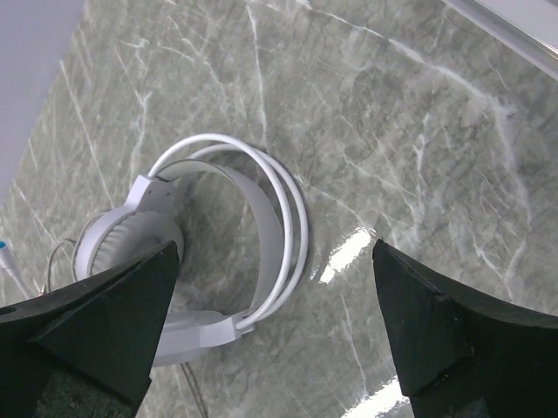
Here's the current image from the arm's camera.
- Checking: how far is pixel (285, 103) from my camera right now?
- roughly 30.9 centimetres
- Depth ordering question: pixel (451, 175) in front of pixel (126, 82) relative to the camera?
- yep
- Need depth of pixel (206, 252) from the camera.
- roughly 36.5 centimetres
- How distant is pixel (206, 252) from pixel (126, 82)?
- roughly 24.1 centimetres
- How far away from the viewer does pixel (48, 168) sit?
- roughly 53.0 centimetres
